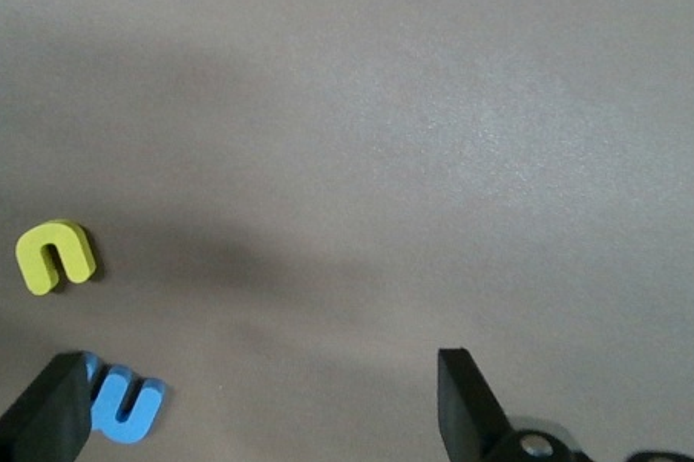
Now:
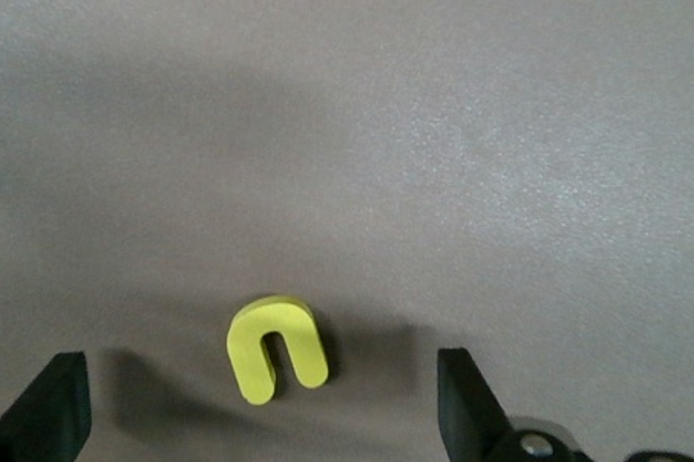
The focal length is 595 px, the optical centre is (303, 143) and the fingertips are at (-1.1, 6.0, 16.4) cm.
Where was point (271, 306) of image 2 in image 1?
[50, 225]
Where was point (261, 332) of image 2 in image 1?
[40, 243]
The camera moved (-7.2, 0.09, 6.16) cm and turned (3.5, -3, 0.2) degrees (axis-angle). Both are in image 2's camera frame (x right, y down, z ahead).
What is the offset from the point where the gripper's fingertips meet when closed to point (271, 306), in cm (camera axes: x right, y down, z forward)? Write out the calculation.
Match in image 1: (50, 225)
Lens distortion: small
Corrected for the turn = (50, 225) rotated by (-3.5, 3, -0.2) degrees = (84, 261)
Parallax in x = 84 − 271 = -187 px
Pixels from centre = 84 − 303 = -219 px
Depth = (focal length × move right − pixels from centre × move ahead) ÷ parallax = (595 × (-7.2) − (-219) × 6.16) ÷ (-187) = (-4284 − (-1349.04)) ÷ (-187) = -2934.96 ÷ (-187) = 15.7 cm
Right of the camera = (x − centre x) × depth ÷ focal length = (271 − 303) × 15.7 ÷ 595 = -0.8 cm
Down from the camera = (y − centre y) × depth ÷ focal length = (306 − 143) × 15.7 ÷ 595 = 4.3 cm
From the fingertips = (right, down, depth) − fingertips = (-0.8, 4.3, 15.7) − (-1.1, 6.0, 16.4) = (0.3, -1.7, -0.7) cm
Would the fingertips close on that exact spot? maybe
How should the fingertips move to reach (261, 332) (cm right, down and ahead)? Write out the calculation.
Match in image 1: (40, 243)
Lens distortion: small
Corrected for the turn = (40, 243) rotated by (-3.5, 3, -0.2) degrees = (74, 279)
Parallax in x = 74 − 261 = -187 px
Pixels from centre = 74 − 303 = -229 px
Depth = (focal length × move right − pixels from centre × move ahead) ÷ parallax = (595 × (-7.2) − (-229) × 6.16) ÷ (-187) = (-4284 − (-1410.64)) ÷ (-187) = -2873.36 ÷ (-187) = 15.4 cm
Right of the camera = (x − centre x) × depth ÷ focal length = (261 − 303) × 15.4 ÷ 595 = -1.1 cm
Down from the camera = (y − centre y) × depth ÷ focal length = (332 − 143) × 15.4 ÷ 595 = 4.9 cm
From the fingertips = (right, down, depth) − fingertips = (-1.1, 4.9, 15.4) − (-1.1, 6.0, 16.4) = (0.0, -1.1, -1.0) cm
Would the fingertips close on that exact spot? maybe
